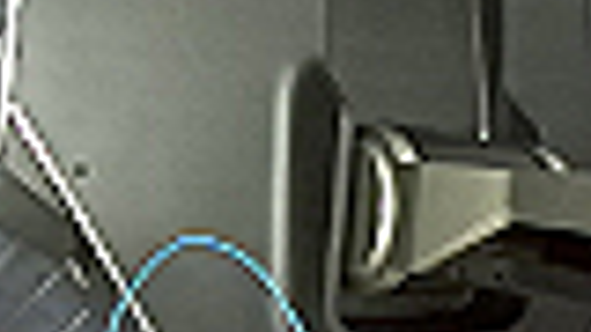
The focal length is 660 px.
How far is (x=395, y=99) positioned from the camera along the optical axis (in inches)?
23.70

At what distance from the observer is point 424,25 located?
631 millimetres

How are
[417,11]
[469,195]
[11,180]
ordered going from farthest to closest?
[417,11] > [11,180] > [469,195]

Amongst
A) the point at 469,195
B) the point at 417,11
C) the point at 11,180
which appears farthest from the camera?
the point at 417,11

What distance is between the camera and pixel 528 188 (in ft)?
1.18

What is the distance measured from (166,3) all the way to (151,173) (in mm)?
126

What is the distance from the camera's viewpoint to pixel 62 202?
0.47 meters

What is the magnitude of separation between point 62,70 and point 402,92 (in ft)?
0.95

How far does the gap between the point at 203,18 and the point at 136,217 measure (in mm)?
156

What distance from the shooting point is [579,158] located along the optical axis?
0.65 metres

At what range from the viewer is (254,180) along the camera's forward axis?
19.84 inches

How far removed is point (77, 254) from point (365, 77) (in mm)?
283

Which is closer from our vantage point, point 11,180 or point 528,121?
point 11,180

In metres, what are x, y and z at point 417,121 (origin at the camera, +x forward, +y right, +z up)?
(0.606, 0.114, 0.041)

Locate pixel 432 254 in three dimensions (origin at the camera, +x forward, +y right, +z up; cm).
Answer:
(42.3, 9.0, -5.8)

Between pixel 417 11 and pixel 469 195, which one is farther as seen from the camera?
pixel 417 11

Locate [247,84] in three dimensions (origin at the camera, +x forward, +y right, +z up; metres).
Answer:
(0.512, -0.035, 0.061)

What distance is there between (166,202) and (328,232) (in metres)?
0.12

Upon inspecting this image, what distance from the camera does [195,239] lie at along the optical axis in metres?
0.47

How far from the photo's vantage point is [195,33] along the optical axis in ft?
1.65

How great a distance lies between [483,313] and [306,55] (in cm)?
28.2

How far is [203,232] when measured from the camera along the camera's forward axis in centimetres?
48.2

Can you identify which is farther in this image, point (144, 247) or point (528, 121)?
point (528, 121)
